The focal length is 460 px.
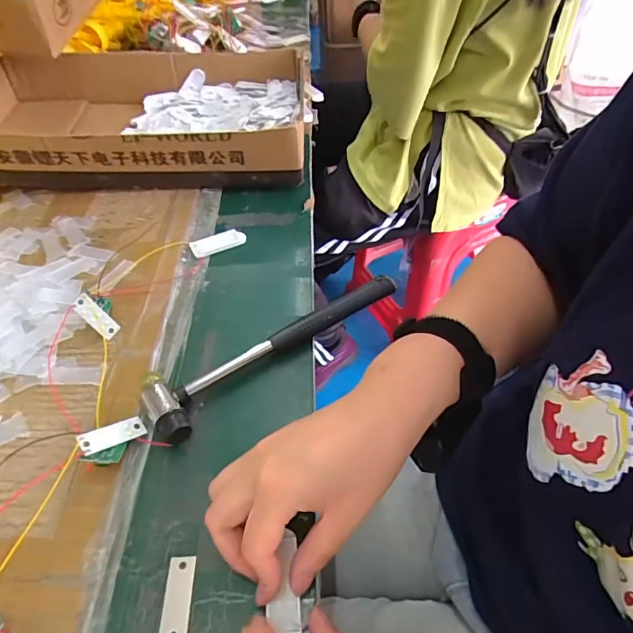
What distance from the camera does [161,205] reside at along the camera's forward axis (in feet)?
1.746

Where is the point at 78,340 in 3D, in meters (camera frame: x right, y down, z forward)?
(-0.211, 0.021, 0.406)

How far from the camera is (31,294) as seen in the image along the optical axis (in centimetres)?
41.5

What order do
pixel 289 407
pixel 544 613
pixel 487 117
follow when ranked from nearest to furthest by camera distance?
pixel 544 613, pixel 289 407, pixel 487 117

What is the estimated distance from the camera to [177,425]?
330mm

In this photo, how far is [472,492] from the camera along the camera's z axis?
336 mm

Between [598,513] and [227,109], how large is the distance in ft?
1.981

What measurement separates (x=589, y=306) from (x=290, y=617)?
241 mm

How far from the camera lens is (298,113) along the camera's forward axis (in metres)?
0.518

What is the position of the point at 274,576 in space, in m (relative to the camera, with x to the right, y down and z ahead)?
(-0.024, 0.145, 0.255)

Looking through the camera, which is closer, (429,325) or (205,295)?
(429,325)

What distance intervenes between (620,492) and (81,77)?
2.523 ft

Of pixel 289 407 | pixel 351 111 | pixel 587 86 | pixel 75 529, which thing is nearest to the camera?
pixel 75 529

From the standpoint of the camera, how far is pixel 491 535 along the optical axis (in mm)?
313

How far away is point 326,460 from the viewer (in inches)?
9.64

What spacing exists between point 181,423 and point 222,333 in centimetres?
10.4

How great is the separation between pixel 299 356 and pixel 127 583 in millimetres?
198

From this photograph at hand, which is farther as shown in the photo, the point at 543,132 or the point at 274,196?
the point at 543,132

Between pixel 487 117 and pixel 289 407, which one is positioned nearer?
pixel 289 407

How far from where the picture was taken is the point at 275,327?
417 mm

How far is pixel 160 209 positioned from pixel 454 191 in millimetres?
531

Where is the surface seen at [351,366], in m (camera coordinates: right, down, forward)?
(0.094, 0.137, 1.248)

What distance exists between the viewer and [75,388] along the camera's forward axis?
0.372 m
